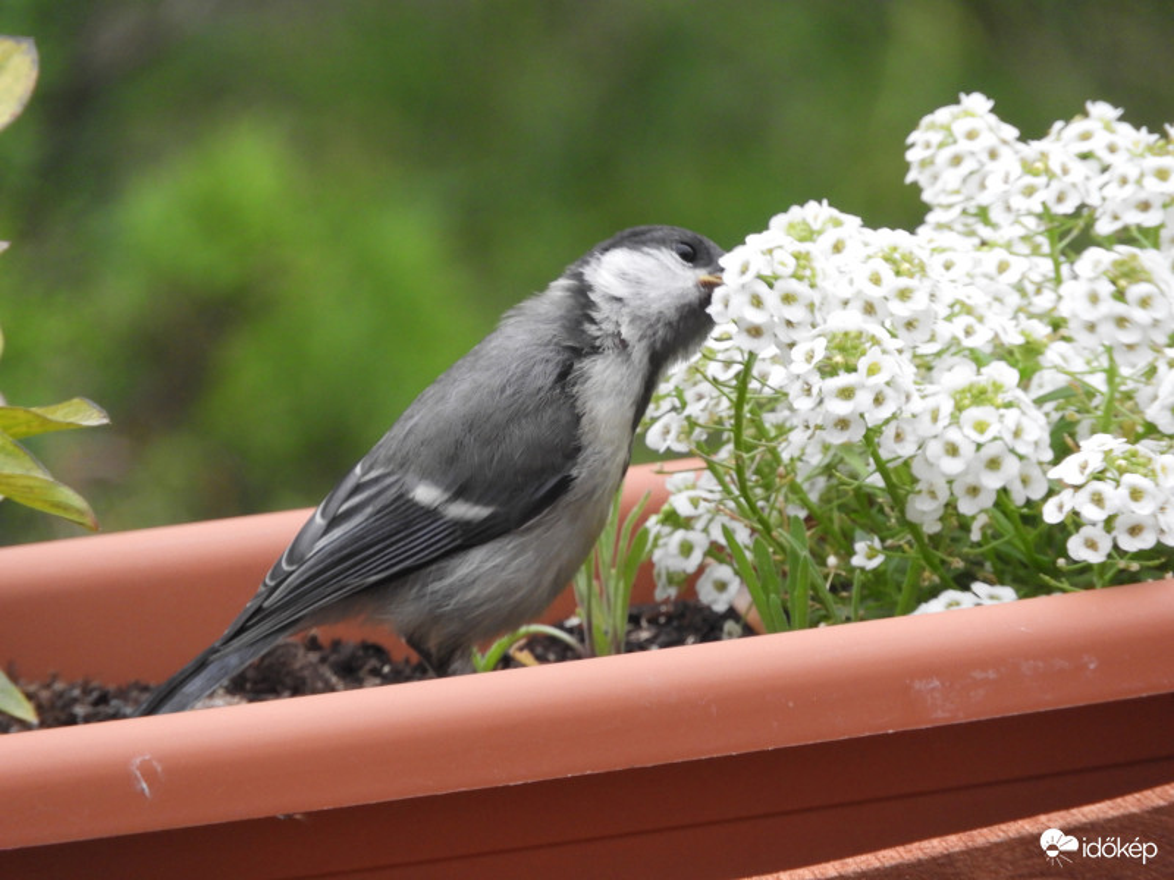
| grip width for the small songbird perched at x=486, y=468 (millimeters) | 42 |
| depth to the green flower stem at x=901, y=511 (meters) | 0.384 |
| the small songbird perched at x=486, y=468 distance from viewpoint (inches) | 16.0 |
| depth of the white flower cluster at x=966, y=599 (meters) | 0.380 |
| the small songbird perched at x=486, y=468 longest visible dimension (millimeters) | 137 |
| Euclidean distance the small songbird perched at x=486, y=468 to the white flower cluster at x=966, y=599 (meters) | 0.090 |
